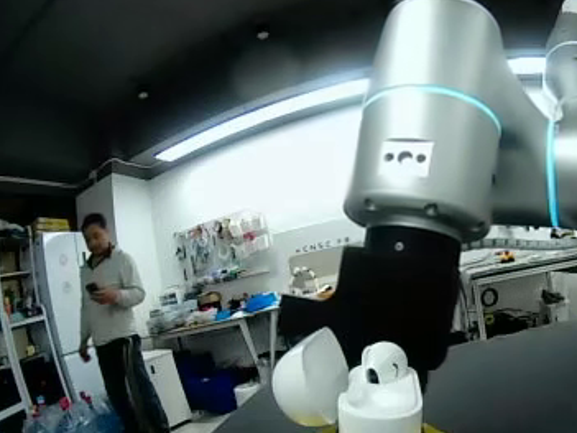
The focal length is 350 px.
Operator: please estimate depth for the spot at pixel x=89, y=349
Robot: 2.71 meters
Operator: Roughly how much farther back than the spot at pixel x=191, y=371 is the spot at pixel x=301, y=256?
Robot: 0.45 meters
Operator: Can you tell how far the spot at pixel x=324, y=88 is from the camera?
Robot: 2.90 meters
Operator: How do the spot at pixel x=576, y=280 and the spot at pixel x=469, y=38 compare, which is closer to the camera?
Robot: The spot at pixel x=469, y=38
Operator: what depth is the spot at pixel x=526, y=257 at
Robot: 1.96 meters
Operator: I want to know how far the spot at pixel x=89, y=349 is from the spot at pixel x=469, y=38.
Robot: 3.46 meters
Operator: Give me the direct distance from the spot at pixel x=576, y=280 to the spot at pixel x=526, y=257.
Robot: 0.69 meters
